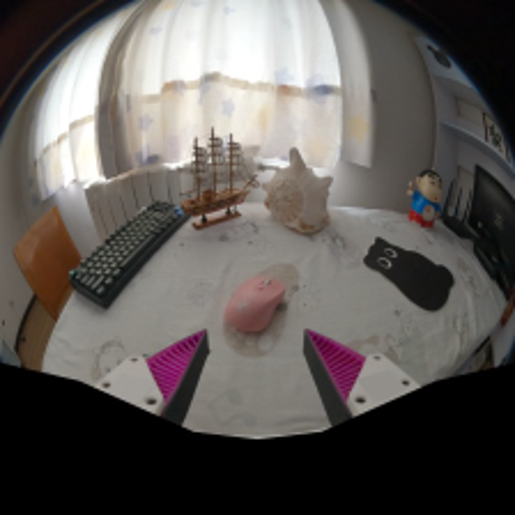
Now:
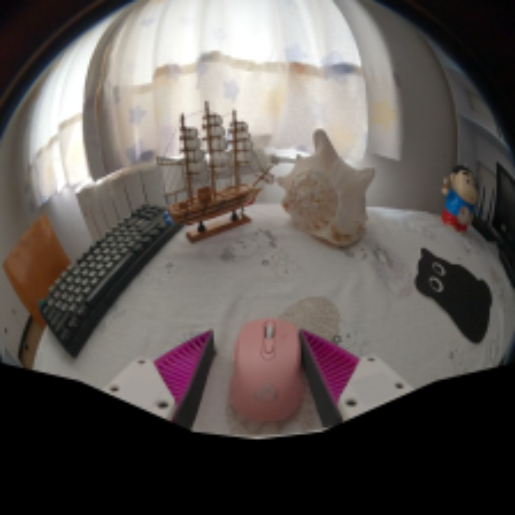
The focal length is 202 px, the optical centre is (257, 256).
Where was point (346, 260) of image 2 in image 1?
[309, 243]
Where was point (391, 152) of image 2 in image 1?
[363, 160]
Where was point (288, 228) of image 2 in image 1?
[268, 221]
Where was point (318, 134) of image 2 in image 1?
[292, 151]
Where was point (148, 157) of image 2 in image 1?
[154, 160]
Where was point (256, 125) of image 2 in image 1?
[247, 137]
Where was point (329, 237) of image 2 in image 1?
[297, 227]
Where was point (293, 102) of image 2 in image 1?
[278, 120]
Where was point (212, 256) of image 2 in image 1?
[213, 238]
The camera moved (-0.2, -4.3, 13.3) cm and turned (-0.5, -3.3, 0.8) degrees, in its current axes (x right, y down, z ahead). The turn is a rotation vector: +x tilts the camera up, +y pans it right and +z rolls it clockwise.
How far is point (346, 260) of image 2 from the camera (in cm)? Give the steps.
Same point in image 1: (309, 243)
Lens distortion: too large to triangulate
Depth ≈ 30.4 cm
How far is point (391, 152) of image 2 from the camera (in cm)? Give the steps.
Same point in image 1: (363, 160)
Lens distortion: too large to triangulate
Depth ≈ 50.7 cm
